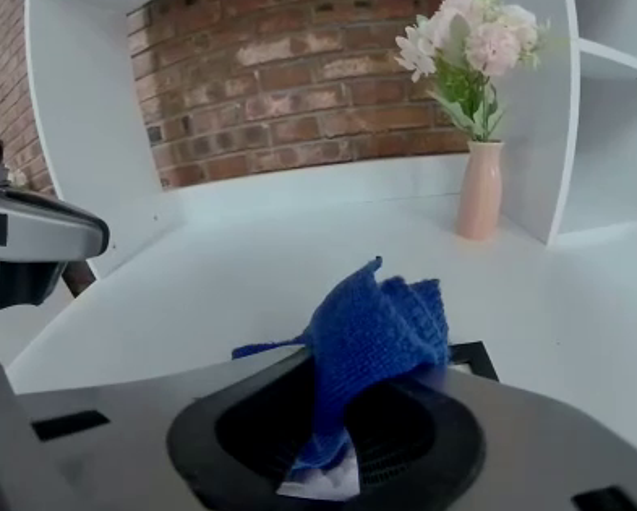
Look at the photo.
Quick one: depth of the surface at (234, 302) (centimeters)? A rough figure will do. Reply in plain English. The surface at (234, 302) sits 28 cm from the camera.
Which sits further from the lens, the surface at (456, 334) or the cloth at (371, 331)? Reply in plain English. Of the cloth at (371, 331) and the surface at (456, 334), the more remote from the camera is the surface at (456, 334).
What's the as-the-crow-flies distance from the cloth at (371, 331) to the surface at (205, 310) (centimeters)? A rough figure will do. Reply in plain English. The cloth at (371, 331) and the surface at (205, 310) sit about 24 cm from each other.
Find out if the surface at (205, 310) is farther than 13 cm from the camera yes
